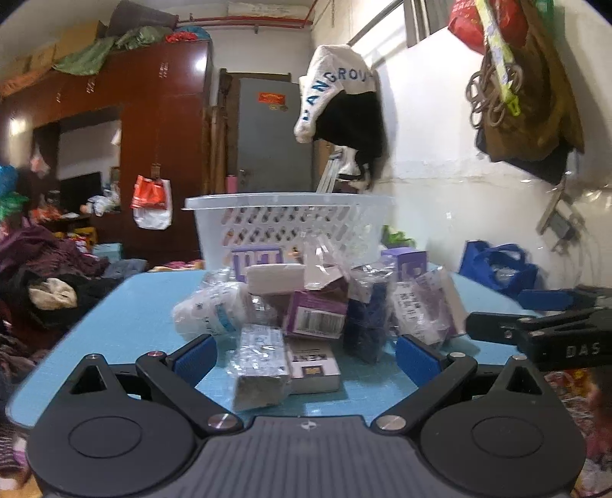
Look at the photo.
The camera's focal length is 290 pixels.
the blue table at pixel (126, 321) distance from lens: 28.1 centimeters
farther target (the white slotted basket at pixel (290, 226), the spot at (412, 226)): the spot at (412, 226)
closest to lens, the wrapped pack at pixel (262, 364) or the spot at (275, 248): the wrapped pack at pixel (262, 364)
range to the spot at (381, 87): 131.0 centimeters
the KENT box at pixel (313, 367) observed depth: 19.2 centimeters
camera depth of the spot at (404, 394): 18.2 centimeters
